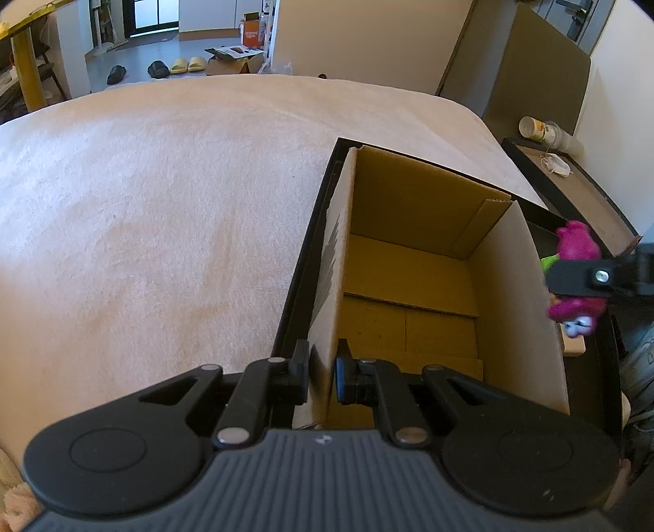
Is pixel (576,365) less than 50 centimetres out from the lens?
Yes.
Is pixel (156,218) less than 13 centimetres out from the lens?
No.
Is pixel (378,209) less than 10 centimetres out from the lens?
No.
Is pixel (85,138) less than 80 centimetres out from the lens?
Yes.
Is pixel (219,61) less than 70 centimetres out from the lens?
No.
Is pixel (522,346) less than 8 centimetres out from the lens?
No.
